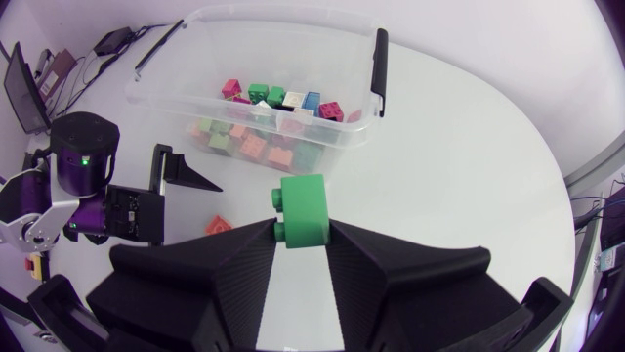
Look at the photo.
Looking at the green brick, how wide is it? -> 0.021 m
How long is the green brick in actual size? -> 0.033 m
